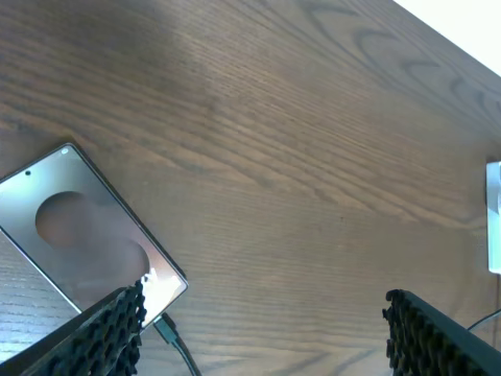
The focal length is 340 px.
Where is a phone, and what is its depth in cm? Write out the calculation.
Location: (54, 205)
Edge pixels: (21, 168), (156, 316)
Apparent size = √((156 - 21)² + (316 - 168)²) = 200 px
Physical size ≈ 16.2 cm
Distance from the camera = focal length × physical size / apparent size = 340 × 16.2 / 200 = 27.5 cm
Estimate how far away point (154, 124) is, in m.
0.326
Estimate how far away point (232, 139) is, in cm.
36.8
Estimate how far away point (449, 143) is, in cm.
59.3
